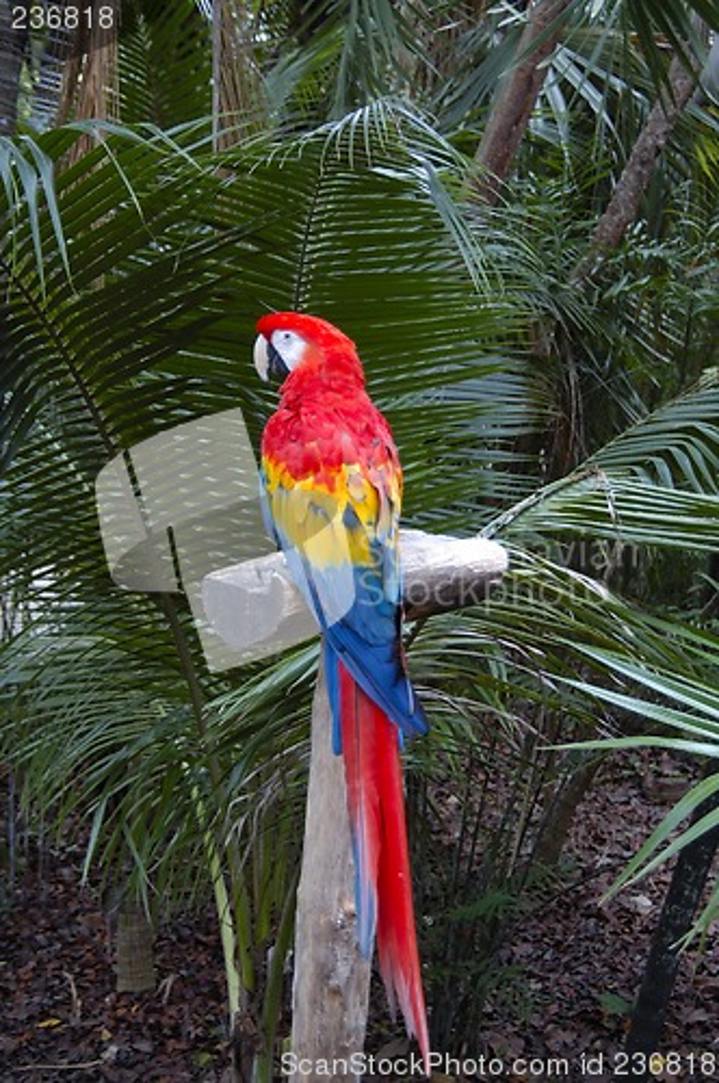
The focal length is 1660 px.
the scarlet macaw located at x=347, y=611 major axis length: 82 centimeters
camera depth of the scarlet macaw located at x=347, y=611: 176 centimeters
